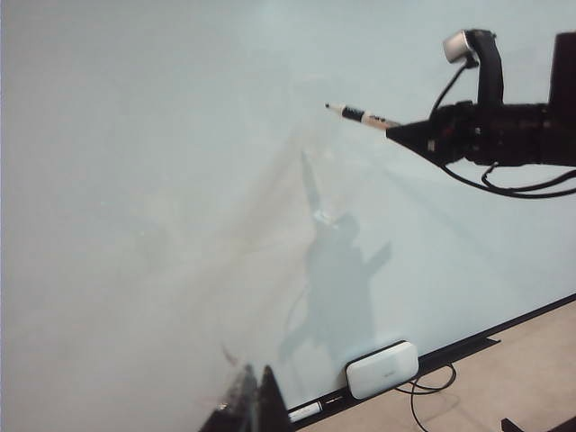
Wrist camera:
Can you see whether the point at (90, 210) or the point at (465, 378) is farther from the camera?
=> The point at (465, 378), I'd say.
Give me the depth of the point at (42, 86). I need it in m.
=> Maybe 0.456 m.
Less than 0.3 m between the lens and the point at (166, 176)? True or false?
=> false
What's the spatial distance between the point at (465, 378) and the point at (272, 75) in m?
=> Around 1.515 m.
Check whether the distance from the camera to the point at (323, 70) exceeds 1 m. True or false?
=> false
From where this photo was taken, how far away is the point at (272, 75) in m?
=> 0.541 m from the camera.
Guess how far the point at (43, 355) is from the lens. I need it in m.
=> About 0.517 m.
